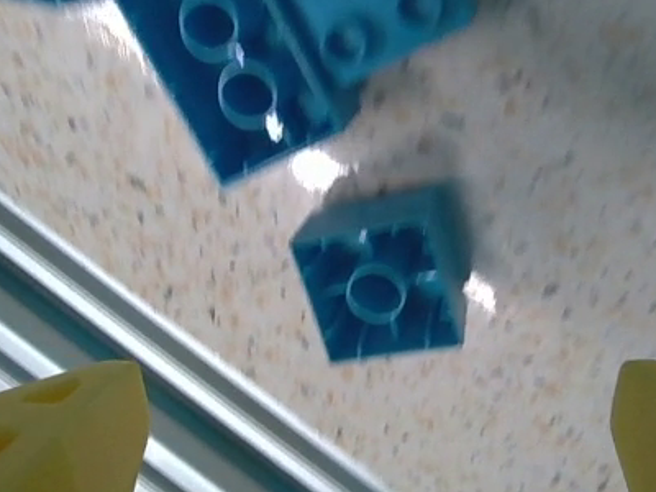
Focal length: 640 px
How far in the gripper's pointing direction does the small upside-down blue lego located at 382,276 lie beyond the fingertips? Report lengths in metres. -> 0.049
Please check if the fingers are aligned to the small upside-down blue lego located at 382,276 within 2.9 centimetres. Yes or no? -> Yes
